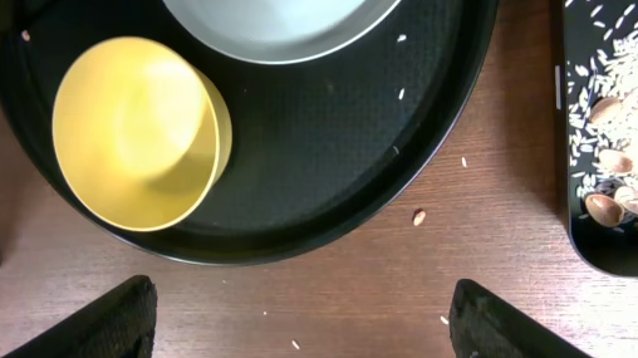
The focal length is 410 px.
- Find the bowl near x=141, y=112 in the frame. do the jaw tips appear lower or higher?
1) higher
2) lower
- 2
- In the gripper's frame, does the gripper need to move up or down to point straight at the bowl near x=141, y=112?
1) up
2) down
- 2
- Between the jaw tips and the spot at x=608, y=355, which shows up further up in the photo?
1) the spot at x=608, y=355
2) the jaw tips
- 2
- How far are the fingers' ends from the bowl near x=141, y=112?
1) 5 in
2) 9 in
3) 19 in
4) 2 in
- 2
